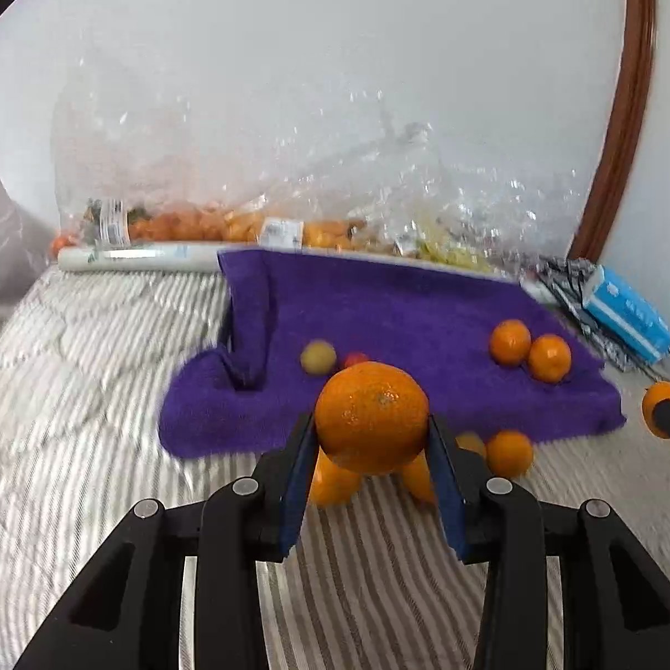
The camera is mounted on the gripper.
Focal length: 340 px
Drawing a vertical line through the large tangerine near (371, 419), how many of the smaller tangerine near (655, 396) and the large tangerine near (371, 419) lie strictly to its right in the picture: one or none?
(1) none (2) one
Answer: 2
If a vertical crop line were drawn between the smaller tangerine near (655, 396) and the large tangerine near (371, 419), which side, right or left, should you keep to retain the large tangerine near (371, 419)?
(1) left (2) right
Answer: 1
